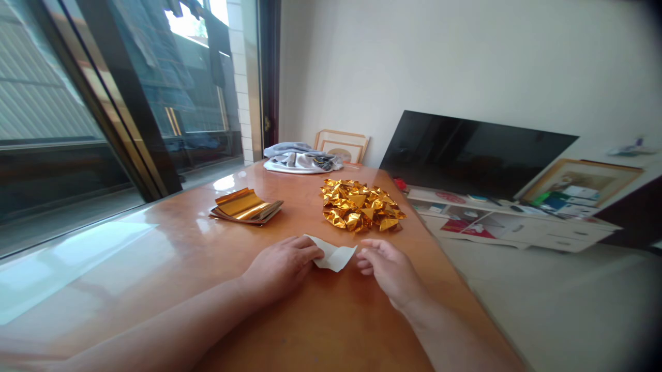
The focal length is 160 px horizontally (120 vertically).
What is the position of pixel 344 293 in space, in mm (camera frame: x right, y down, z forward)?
(23, 258, 314)

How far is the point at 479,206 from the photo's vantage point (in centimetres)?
142.4

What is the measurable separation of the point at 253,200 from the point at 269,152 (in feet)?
1.99

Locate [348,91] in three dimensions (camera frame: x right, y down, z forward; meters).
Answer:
(0.129, -1.058, 1.322)

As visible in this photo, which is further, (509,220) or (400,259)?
(509,220)

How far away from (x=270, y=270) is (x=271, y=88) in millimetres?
1449

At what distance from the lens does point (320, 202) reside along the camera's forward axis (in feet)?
1.95

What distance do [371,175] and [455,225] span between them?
46.50 inches

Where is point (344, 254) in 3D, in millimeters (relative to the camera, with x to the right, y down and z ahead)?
(24, 171, 334)

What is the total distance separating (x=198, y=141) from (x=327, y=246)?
1.23 metres

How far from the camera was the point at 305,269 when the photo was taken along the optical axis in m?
0.27

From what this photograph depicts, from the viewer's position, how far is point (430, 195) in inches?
58.83

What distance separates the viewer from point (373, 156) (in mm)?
1496

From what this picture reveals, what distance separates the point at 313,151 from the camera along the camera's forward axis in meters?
1.00

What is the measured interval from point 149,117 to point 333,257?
812 mm

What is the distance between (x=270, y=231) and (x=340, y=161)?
0.87m

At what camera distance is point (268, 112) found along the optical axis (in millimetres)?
1230

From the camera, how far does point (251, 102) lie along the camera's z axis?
45.75 inches

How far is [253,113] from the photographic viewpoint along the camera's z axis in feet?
4.04
